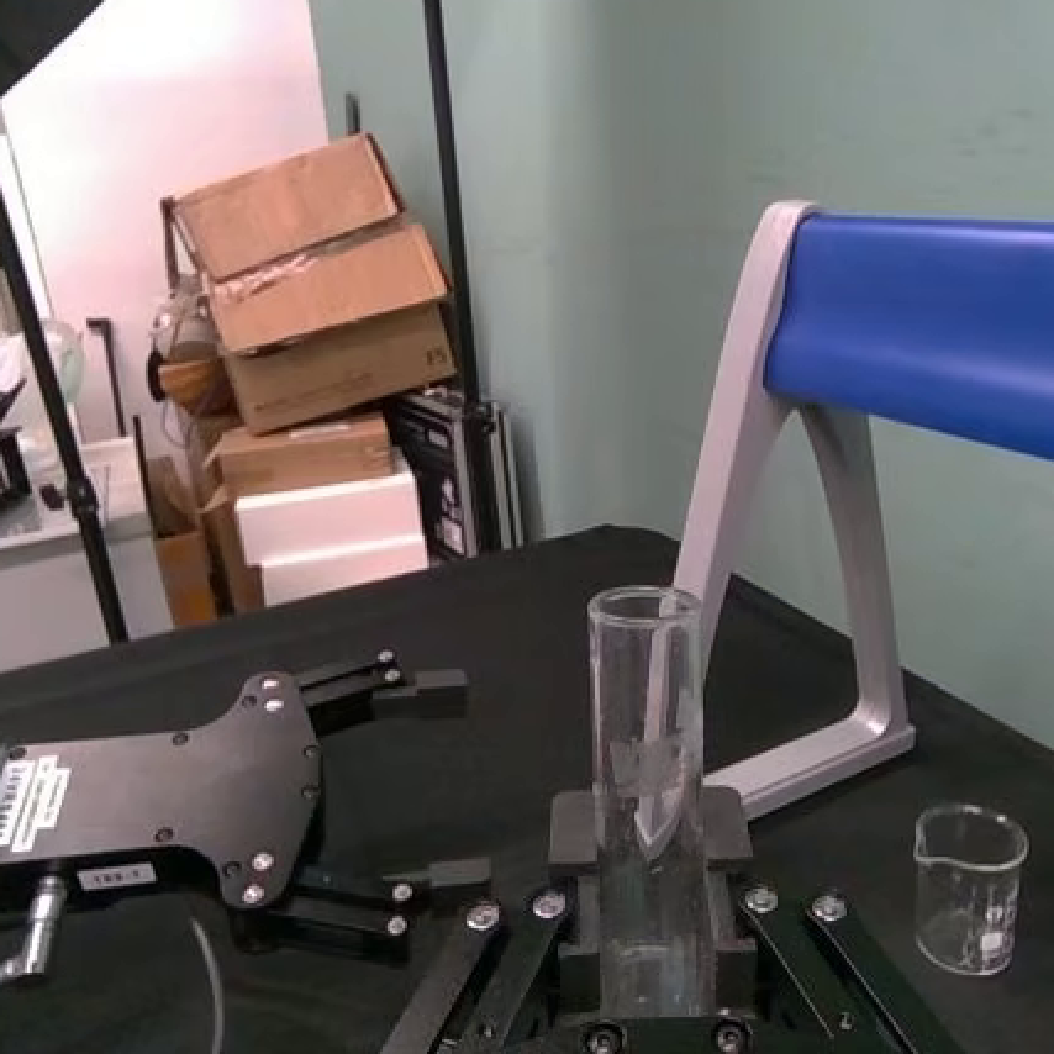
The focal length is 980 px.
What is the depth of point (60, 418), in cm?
101.1
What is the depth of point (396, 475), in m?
1.749
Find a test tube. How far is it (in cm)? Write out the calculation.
Pixel: (647, 734)
Endpoints: (595, 805), (701, 802)
Apparent span = √((701 - 595)² + (805 - 802)²) = 106 px
Actual span ≈ 1.7 cm
Distance = focal length × actual span / apparent span = 980 × 1.7 / 106 = 15.7 cm
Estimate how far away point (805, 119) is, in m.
0.944
